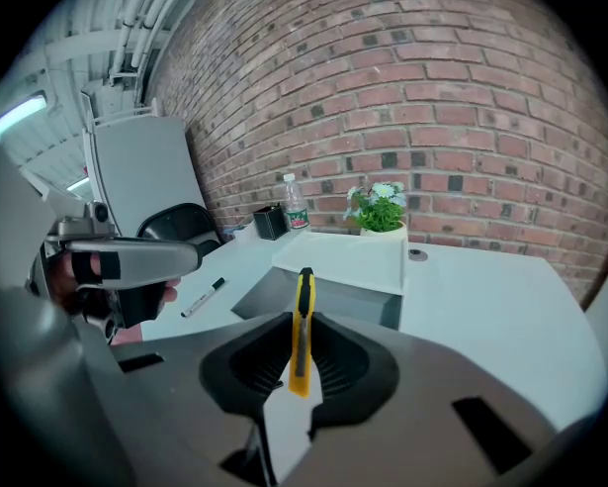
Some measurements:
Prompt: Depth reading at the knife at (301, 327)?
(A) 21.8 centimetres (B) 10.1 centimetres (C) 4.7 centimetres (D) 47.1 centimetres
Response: B

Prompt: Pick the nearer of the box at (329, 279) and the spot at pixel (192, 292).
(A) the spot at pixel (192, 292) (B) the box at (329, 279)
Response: B

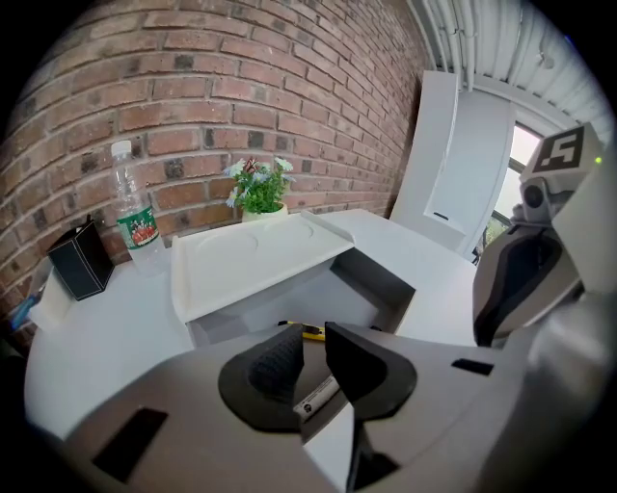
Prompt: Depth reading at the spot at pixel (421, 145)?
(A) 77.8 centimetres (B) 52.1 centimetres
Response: A

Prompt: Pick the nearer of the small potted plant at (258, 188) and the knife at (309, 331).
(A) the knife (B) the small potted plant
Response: A

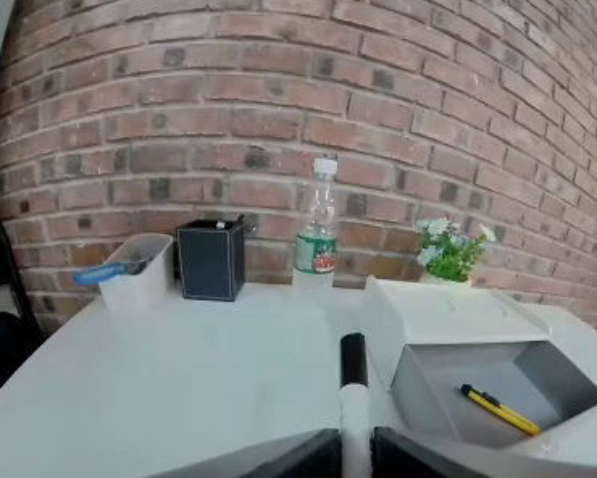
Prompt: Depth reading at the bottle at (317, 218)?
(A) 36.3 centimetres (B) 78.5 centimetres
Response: A

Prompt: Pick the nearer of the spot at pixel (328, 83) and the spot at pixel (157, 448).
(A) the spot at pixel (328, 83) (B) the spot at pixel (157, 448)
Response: B

